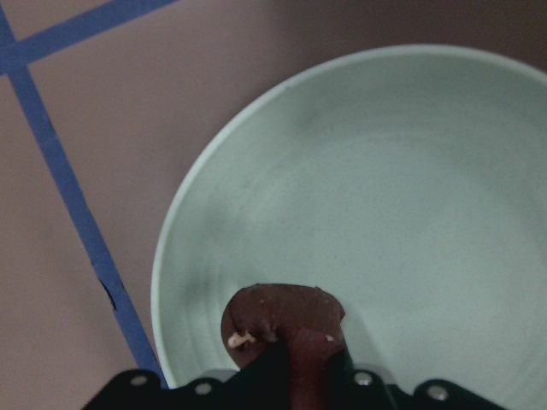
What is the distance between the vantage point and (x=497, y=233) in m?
0.17

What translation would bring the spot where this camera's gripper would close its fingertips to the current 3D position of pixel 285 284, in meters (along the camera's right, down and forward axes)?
(-0.009, -0.025, 0.008)

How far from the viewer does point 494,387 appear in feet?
0.59

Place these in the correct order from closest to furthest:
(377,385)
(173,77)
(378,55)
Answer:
(377,385) < (378,55) < (173,77)

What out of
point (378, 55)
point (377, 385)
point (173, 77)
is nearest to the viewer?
point (377, 385)

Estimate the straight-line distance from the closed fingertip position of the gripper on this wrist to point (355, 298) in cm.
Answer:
3.2

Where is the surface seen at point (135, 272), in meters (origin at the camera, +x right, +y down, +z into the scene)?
(-0.064, 0.030, 0.182)

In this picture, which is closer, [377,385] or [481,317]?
[377,385]

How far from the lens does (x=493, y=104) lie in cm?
14.8

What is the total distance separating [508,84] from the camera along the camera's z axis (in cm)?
14.1

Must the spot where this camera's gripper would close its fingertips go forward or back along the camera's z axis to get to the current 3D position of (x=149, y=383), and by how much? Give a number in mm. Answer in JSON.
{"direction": "back", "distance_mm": 54}

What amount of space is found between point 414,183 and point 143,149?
0.381 ft

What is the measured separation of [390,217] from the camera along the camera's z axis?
16.8 cm

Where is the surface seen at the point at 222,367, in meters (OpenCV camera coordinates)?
(-0.023, 0.071, 0.175)

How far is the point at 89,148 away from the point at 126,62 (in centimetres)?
4.0

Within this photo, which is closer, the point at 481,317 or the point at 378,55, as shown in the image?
the point at 378,55

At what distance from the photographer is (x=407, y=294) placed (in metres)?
0.17

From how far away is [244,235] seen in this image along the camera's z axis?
0.17m

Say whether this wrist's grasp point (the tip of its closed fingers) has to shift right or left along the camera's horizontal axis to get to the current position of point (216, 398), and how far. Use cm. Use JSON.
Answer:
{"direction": "left", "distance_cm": 2.8}

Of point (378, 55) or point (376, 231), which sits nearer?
point (378, 55)

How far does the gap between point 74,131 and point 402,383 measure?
185 mm

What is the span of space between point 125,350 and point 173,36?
0.474 feet

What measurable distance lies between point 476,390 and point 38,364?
20.8 cm

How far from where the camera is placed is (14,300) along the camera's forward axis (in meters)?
0.19

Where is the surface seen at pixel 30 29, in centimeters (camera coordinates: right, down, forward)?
(-10.2, -7.4, 16.4)

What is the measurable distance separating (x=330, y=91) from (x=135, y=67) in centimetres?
8.2

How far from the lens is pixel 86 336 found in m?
0.19
